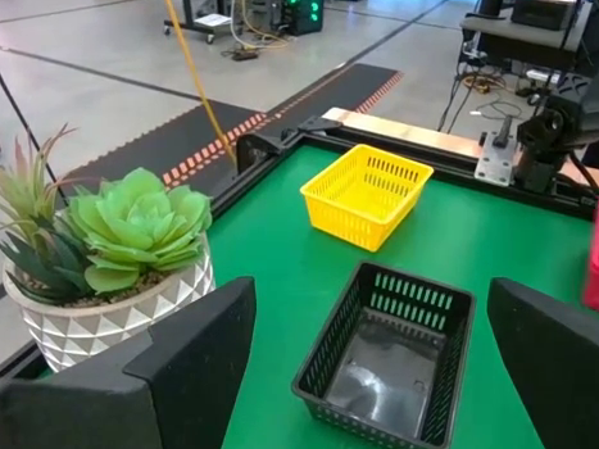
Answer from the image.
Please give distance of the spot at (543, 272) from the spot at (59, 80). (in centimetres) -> About 364.7 cm.
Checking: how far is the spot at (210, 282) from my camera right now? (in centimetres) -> 31.8 cm or so.
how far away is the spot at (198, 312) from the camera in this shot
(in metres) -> About 0.086 m.
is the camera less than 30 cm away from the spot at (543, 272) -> no
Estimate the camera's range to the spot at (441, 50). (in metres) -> Its depth is about 4.195 m.
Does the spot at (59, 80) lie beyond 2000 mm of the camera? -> yes
